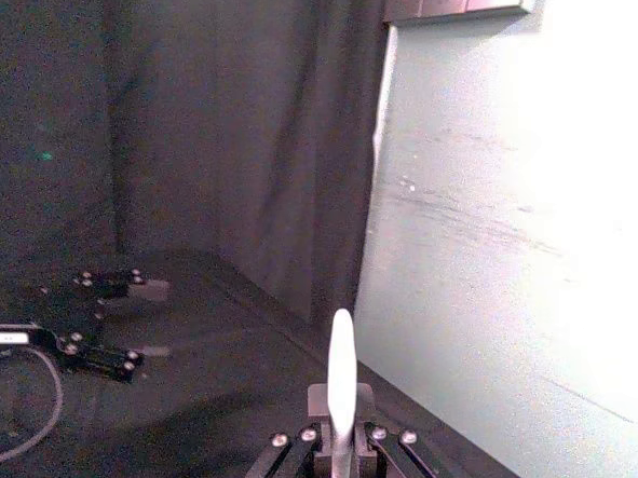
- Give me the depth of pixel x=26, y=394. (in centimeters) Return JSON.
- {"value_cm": 39.4}
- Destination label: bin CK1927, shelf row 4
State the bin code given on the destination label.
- CK1927
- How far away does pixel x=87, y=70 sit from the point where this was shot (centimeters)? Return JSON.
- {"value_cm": 62.7}
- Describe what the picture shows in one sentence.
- A gripper at the bottom of the view holds a long, pale, rounded object upright over a dark surface, with another black gripper to the left, a dark curtain behind and a light grey panel on the right.
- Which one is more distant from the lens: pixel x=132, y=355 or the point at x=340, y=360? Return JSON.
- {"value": "pixel x=132, y=355"}
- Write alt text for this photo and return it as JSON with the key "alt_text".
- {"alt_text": "A robot gripper holding a slender white object upright, with a second gripper at the left and dark cloth behind."}
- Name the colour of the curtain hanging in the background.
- Black or dark grey
